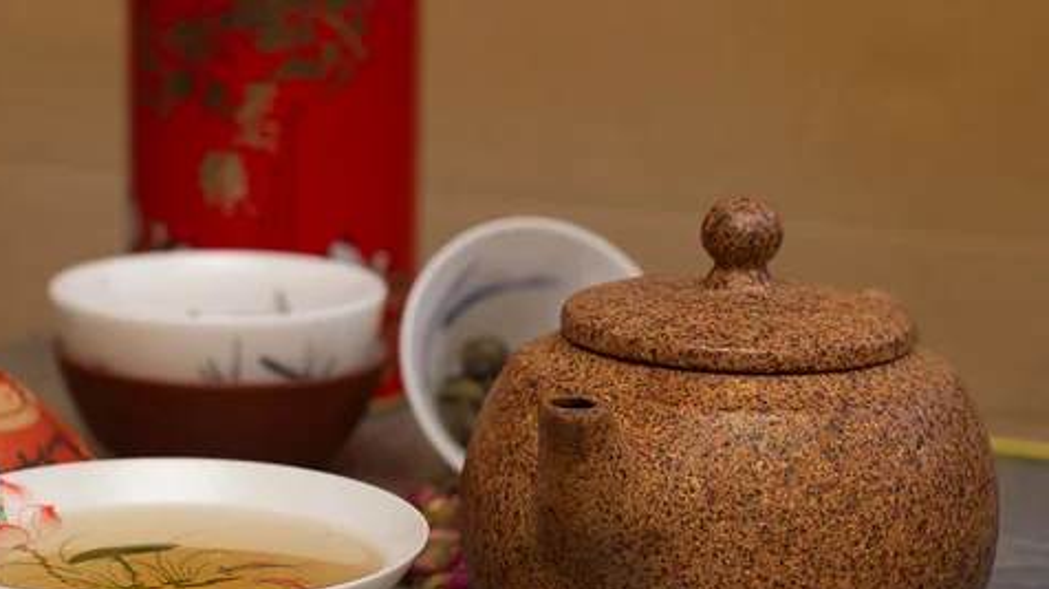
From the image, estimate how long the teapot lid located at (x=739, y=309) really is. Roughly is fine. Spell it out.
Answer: six centimetres
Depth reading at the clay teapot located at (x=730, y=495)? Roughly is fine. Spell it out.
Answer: forty-eight centimetres
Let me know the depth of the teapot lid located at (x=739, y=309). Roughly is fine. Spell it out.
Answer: fifty centimetres
